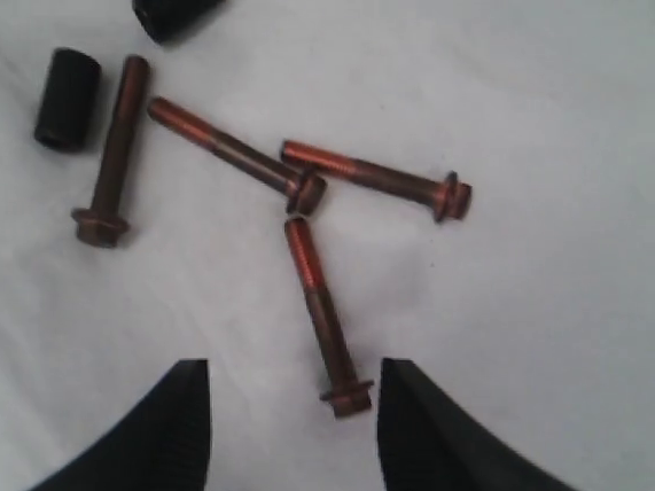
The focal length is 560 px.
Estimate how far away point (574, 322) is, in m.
0.20
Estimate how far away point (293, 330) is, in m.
0.19
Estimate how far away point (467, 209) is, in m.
0.20
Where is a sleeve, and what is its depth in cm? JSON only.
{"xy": [68, 96], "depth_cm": 18.3}
